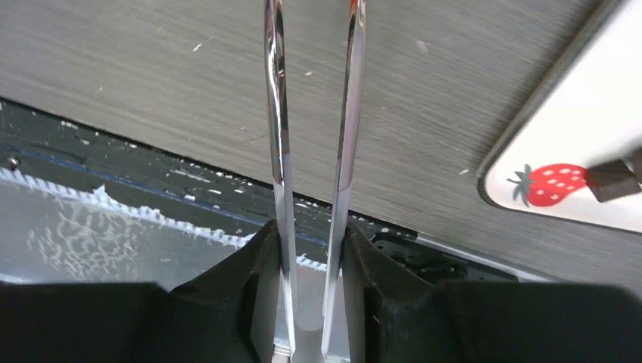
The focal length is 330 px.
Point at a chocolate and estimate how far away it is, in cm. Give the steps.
Location: (612, 181)
Endpoints: (607, 163), (617, 198)
Span in pixels = √((617 − 607)² + (198 − 163)²) = 36 px
Real span ≈ 2.8 cm
Distance from the camera = focal length × real span ÷ span in pixels = 330 × 2.8 ÷ 36 = 25.7 cm
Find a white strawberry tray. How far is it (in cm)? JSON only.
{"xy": [574, 130], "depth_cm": 23.6}
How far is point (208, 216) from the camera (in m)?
0.373
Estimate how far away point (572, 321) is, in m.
0.032
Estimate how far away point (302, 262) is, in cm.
43.1
